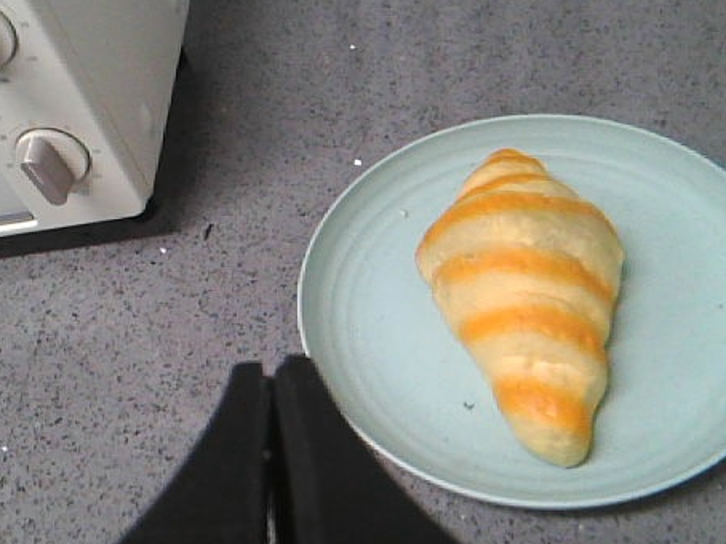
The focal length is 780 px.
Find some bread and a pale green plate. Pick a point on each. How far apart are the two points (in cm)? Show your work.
Bread: pixel (525, 295), depth ≈ 30.9 cm
Pale green plate: pixel (384, 352), depth ≈ 35.3 cm
Difference across the image ≈ 5.8 cm
Depth difference = 35.3 − 30.9 = 4.4 cm
Straight-line distance = √(difference across the image² + depth difference²) = √(5.8² + 4.4²) = 7.3 cm
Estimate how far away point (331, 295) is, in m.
0.374
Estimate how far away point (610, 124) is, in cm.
38.0
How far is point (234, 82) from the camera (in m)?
0.535
